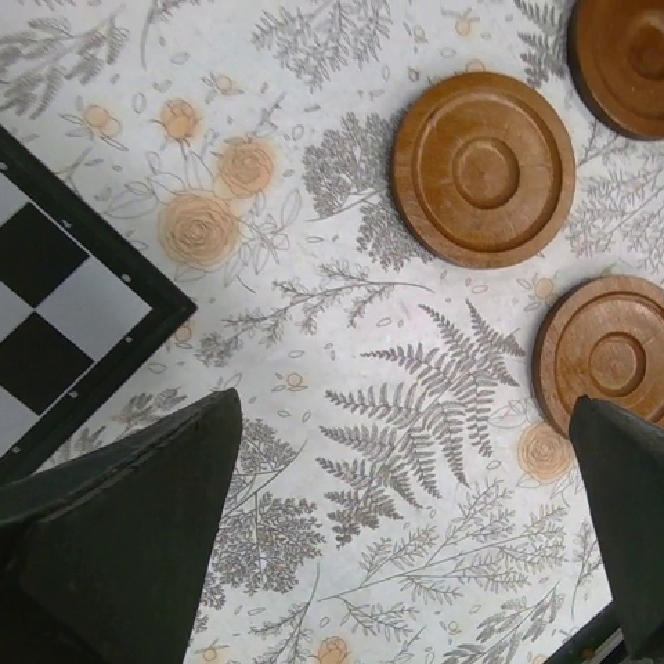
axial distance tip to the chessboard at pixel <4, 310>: 10.0 cm
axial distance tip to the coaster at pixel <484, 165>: 21.1 cm
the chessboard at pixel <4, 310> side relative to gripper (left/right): Left
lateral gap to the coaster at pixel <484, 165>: Right: 4.1 cm
